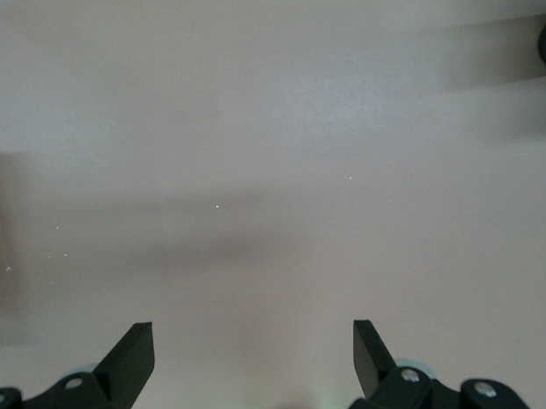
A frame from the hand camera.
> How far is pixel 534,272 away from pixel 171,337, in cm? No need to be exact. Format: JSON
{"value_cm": 71}
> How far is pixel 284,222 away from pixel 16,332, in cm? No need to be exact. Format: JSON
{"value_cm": 60}
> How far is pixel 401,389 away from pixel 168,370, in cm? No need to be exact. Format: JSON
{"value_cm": 71}
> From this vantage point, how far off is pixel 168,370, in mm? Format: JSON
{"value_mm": 698}
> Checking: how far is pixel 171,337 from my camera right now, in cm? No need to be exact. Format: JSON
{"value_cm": 68}
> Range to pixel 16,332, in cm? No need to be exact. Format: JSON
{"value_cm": 70}
